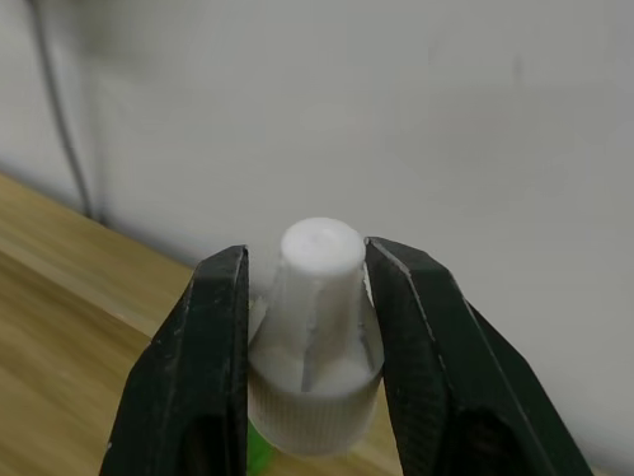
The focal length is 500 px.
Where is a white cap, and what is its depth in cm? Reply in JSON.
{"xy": [314, 330], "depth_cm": 8.1}
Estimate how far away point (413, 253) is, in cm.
9.1
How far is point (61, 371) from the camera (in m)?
0.258
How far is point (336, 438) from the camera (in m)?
0.088
